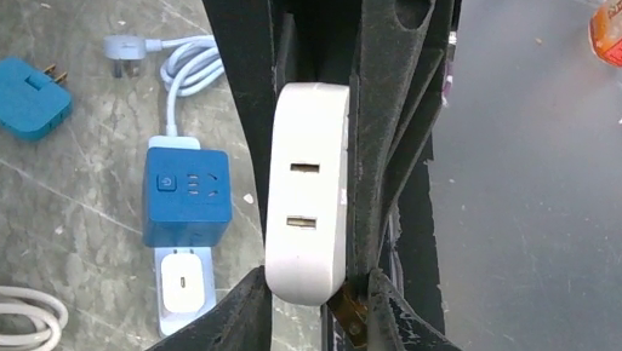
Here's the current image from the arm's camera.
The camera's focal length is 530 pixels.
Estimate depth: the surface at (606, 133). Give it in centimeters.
Approximately 72.8 cm
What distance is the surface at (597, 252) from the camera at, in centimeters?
Approximately 61.7 cm
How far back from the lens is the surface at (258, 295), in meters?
Approximately 0.119 m
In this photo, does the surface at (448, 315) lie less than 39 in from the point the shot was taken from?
Yes
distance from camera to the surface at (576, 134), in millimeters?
Approximately 703 mm
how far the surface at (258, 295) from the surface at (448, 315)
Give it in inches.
Approximately 16.9 in
